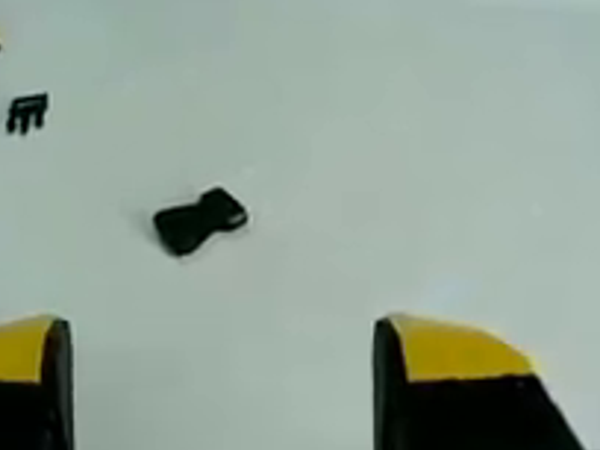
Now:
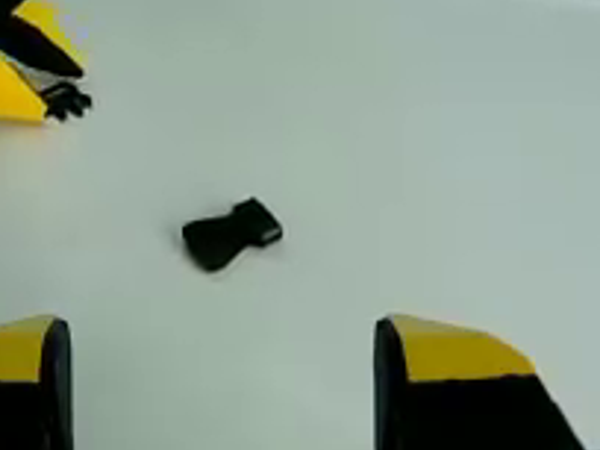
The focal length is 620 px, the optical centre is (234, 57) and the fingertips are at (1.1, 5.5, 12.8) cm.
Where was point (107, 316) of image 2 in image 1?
[86, 303]
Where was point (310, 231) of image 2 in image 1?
[278, 217]
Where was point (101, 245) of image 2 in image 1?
[76, 239]
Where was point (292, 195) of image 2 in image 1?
[260, 185]
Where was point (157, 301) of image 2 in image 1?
[137, 288]
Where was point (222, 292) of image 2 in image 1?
[196, 277]
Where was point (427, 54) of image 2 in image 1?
[389, 50]
